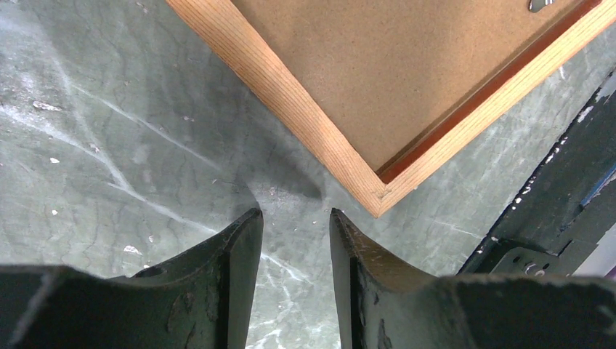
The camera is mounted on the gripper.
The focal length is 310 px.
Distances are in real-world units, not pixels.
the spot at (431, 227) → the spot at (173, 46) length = 17.0 cm.
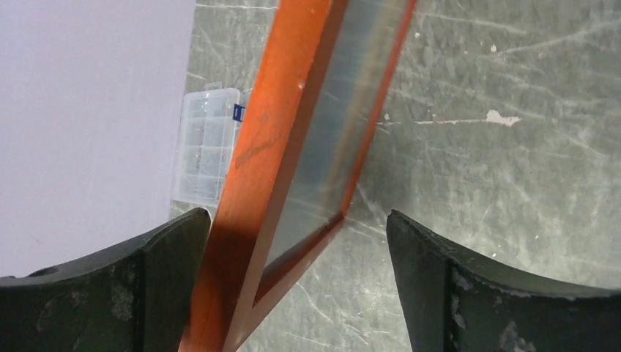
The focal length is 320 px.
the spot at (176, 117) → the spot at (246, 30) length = 23.3 cm.
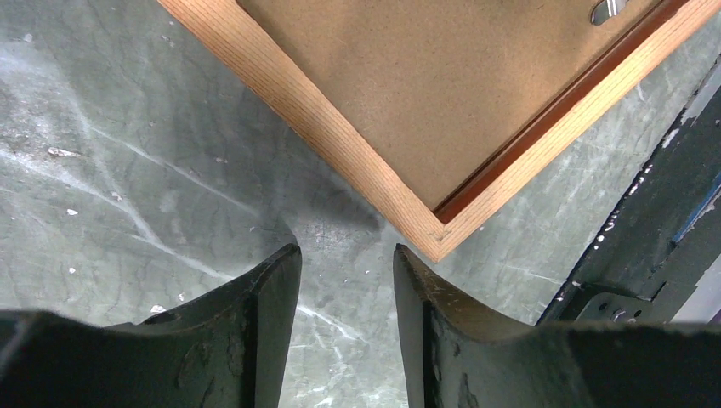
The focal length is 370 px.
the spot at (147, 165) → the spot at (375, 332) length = 13.0 cm.
